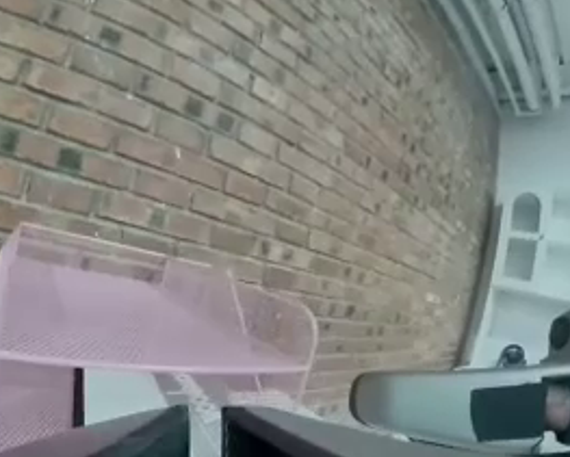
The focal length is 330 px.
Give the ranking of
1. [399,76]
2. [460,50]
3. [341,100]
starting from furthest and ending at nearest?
[460,50] > [399,76] > [341,100]

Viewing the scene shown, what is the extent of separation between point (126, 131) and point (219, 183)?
0.710 feet

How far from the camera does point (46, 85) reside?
1.327 feet

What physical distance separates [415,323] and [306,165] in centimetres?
100.2

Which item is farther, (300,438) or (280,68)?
(280,68)

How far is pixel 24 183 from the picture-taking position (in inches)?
15.54

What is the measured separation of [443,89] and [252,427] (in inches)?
68.56

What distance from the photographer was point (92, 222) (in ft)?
1.57

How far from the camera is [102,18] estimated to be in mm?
456

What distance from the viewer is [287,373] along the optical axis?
9.26 inches

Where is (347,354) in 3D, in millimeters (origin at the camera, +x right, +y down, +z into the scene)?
(222, 416, 1076)

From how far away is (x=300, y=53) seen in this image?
0.80m

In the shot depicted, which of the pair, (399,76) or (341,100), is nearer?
(341,100)

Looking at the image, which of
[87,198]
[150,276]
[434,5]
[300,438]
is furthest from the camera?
[434,5]

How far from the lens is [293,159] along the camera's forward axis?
0.80m

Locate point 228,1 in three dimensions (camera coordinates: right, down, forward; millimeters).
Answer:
(-98, -499, 636)

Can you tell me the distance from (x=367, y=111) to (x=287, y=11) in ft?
1.30

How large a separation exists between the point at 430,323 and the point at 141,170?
154.8 cm

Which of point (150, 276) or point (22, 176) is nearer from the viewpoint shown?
point (22, 176)

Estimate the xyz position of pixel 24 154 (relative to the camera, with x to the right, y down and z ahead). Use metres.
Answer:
(-0.388, -0.123, 0.392)

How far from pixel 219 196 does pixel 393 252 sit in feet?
2.54

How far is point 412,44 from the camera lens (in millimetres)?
1254

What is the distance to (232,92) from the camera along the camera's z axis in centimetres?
66.2
